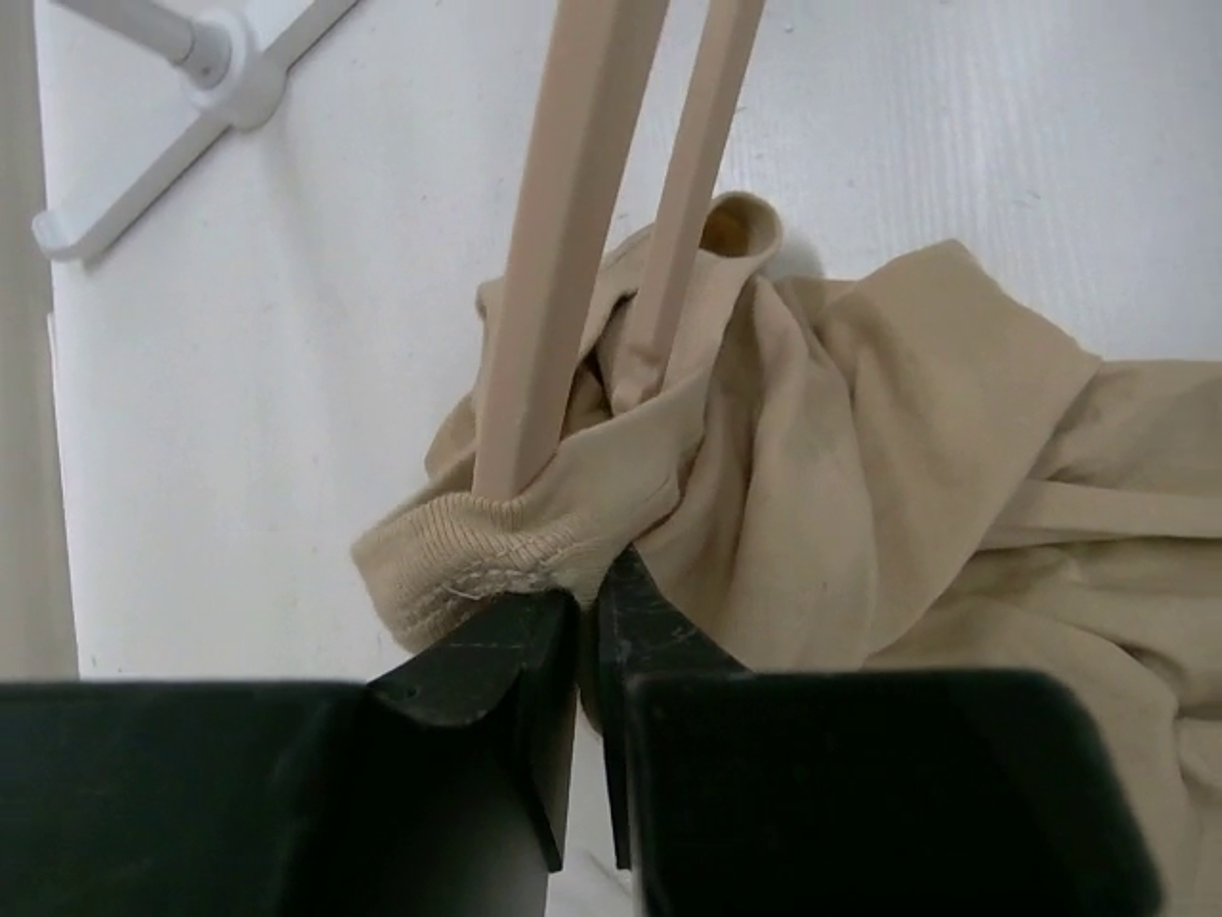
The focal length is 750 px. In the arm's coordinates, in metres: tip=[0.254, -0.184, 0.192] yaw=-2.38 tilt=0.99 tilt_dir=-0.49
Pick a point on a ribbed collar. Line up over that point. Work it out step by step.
Ribbed collar: at (468, 564)
Spot straight below the gripper: (587, 550)
Error right in the picture ≈ 0.002 m
Error up in the picture ≈ 0.001 m
Picture right, in the arm's axes = (cos(yaw), sin(yaw)) = (cos(-2.38), sin(-2.38)) = (-0.724, -0.690)
Picture up, in the arm's axes = (-sin(yaw), cos(yaw)) = (0.690, -0.724)
Move = error right × picture right + error up × picture up = 0.002 × (-0.724, -0.690) + 0.001 × (0.690, -0.724) = (-0.001, -0.002) m
New position = tip + move = (0.254, -0.184) + (-0.001, -0.002) = (0.253, -0.186) m
Length of the move = √((-0.001)² + (-0.002)²) = 0.002 m
Lined up already (within 0.02 m)? 0.002 < 0.02, so yes
